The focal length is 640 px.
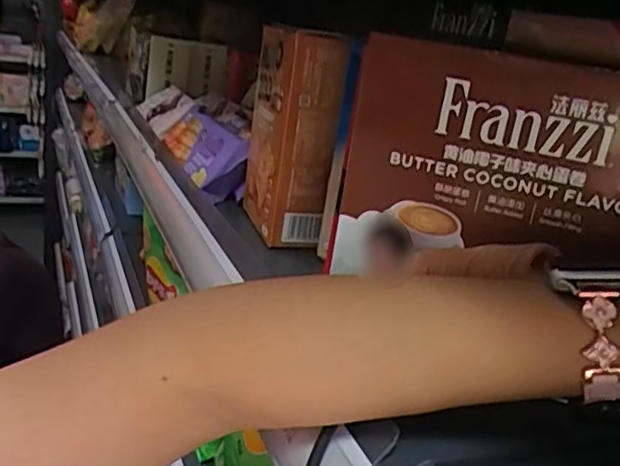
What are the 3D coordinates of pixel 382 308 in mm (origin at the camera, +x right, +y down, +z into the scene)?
(28, 29, 242)

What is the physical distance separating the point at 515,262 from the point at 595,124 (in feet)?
0.230

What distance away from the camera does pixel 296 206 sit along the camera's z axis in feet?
1.491

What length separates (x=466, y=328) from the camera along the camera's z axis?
0.237 m

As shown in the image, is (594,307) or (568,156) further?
(568,156)

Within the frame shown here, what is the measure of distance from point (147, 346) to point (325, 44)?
24.7 cm

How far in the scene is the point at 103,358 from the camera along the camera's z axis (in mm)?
261

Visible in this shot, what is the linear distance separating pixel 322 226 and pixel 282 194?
36mm

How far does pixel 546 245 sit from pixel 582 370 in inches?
3.17

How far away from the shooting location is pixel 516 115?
0.922 feet

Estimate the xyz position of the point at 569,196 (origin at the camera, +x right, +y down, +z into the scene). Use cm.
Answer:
(11.5, -1.6, 28.2)

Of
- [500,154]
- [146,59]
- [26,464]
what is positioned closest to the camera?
[26,464]

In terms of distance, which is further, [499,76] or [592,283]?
[499,76]

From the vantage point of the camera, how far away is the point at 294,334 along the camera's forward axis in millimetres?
244

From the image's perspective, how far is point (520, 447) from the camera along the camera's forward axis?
269 mm

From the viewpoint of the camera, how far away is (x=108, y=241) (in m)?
1.036

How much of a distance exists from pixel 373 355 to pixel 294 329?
0.105 feet

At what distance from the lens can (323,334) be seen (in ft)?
0.788

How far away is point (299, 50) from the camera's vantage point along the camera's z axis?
40.7 cm

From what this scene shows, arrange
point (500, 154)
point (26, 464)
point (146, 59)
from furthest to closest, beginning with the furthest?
1. point (146, 59)
2. point (500, 154)
3. point (26, 464)

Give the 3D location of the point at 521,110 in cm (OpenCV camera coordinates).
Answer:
(9.3, -5.3, 27.9)

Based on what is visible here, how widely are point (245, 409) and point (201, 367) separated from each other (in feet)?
0.079

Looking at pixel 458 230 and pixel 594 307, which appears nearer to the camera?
pixel 594 307
